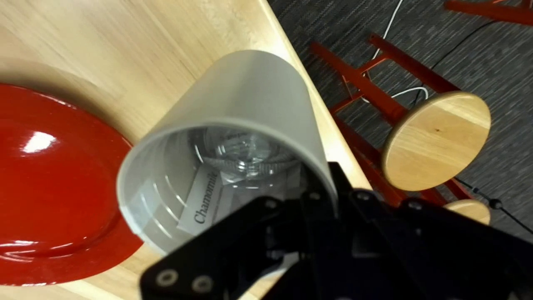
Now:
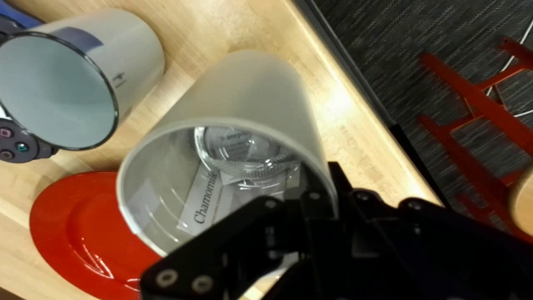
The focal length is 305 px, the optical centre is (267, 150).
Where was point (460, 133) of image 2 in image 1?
[343, 115]
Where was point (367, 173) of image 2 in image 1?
hidden
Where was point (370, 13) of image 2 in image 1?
out of view
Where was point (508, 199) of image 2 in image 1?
[380, 157]
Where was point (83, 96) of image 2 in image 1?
out of view
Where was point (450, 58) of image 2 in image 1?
[333, 48]
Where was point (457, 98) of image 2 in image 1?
[339, 85]
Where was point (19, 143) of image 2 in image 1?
out of view
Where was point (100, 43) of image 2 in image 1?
out of view
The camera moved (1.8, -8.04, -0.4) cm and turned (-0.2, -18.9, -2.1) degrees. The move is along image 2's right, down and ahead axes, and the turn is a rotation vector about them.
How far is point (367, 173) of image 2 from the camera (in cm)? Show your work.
In image 1: hidden, so can't triangulate
Estimated depth ≈ 31.1 cm
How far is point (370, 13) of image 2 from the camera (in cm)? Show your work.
In image 1: out of view, so can't triangulate
Estimated depth ≈ 112.4 cm
